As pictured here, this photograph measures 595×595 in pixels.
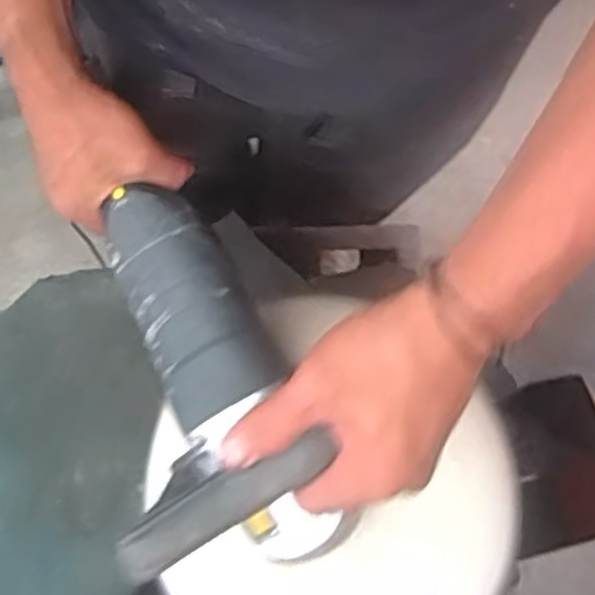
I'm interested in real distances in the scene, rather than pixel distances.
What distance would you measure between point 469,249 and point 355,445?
0.350 ft

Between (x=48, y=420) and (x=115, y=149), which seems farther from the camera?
(x=48, y=420)

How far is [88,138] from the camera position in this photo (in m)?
0.483

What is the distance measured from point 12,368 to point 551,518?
0.469 meters

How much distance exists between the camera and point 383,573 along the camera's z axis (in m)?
0.538

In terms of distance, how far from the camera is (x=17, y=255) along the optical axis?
4.037 feet

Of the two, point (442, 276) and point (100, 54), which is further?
point (100, 54)

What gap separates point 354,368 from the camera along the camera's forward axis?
382 millimetres

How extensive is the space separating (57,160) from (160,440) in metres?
0.231

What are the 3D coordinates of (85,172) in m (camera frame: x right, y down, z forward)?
(-0.138, -0.081, 0.493)

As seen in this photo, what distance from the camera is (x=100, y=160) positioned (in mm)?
491

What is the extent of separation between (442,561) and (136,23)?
0.400m

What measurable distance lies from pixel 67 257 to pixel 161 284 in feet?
2.665

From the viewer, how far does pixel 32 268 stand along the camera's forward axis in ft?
4.042

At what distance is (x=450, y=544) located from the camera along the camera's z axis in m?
0.536

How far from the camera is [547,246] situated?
0.344 meters

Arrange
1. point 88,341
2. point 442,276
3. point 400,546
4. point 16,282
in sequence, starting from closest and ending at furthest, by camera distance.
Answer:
point 442,276 → point 400,546 → point 88,341 → point 16,282

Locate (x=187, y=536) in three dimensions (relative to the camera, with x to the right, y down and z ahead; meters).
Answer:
(-0.057, 0.121, 0.413)

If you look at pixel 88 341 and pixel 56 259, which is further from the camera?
pixel 56 259

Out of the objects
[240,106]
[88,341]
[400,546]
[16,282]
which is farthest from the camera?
[16,282]

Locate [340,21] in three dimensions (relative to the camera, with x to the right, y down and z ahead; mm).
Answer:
(22, -136, 374)

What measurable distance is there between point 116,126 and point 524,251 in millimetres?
268

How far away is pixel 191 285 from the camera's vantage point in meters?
0.490
